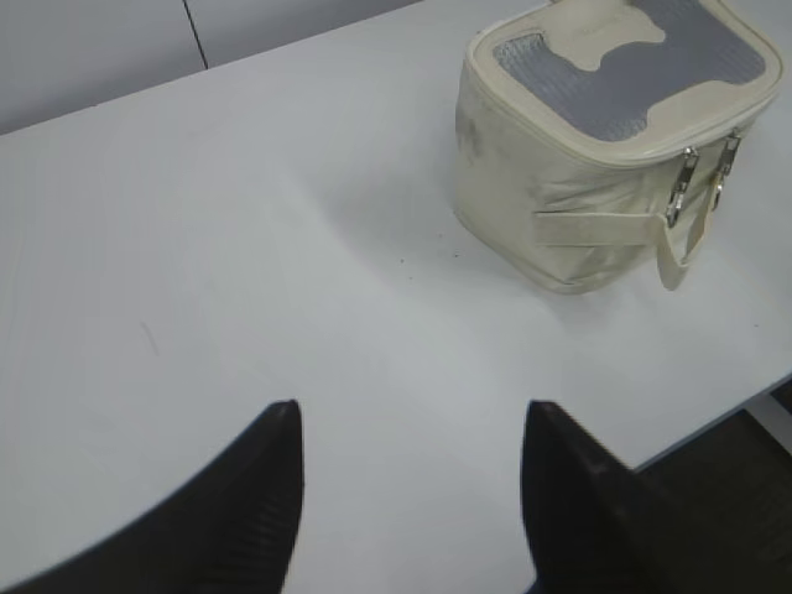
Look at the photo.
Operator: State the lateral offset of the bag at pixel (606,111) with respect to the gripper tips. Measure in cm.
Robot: Right 11.5cm
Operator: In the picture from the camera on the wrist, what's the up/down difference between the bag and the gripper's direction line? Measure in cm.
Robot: Up 3.9cm
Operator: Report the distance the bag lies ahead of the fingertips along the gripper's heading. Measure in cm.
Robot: Around 25.8cm
